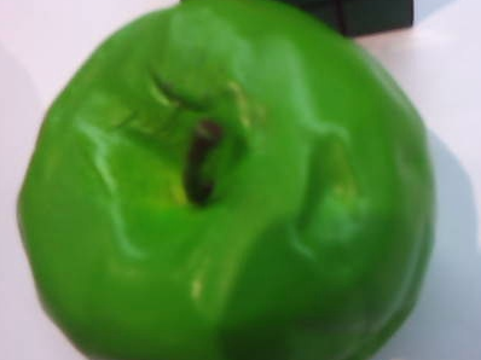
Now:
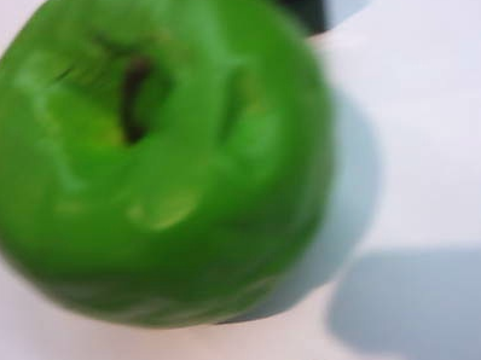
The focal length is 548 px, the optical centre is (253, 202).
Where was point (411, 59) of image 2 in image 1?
out of view
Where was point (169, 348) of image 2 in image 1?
out of view
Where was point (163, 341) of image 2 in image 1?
out of view
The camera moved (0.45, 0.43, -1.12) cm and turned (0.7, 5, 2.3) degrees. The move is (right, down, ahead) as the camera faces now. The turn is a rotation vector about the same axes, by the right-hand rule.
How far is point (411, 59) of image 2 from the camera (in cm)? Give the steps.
Match in image 1: out of view, so can't triangulate
Depth ~ 16.1 cm
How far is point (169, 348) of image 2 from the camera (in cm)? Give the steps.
Match in image 1: out of view, so can't triangulate
Depth ~ 15.8 cm
